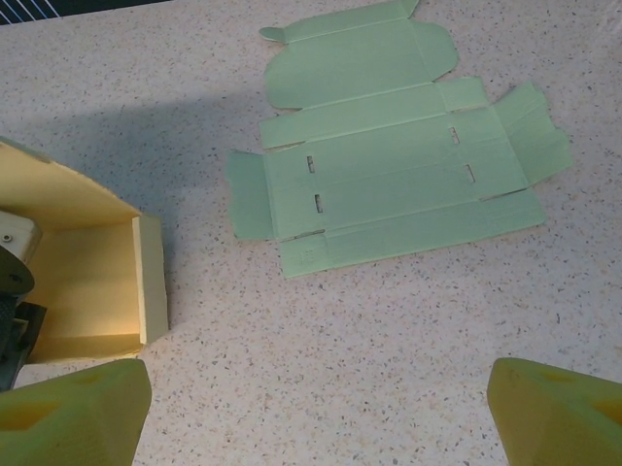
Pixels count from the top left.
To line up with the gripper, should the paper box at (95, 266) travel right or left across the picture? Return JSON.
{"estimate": "right"}

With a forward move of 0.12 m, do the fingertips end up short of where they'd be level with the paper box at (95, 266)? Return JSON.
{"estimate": true}

